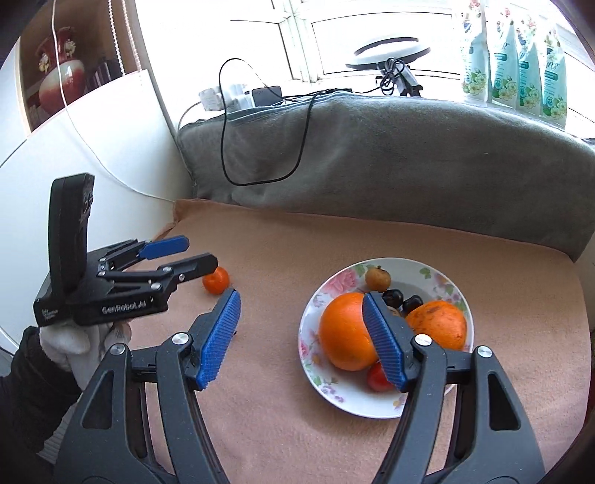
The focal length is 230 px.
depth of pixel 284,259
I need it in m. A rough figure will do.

Looks like 0.34 m.

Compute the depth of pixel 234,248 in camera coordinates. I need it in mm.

Close to 393 mm.

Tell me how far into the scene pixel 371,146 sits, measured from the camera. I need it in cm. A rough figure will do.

The camera is 25 cm from pixel 371,146.

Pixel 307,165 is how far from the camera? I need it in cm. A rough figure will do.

Roughly 32 cm.

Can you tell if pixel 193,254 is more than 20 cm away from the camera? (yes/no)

Yes.

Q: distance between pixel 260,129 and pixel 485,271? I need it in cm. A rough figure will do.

Just about 38 cm.

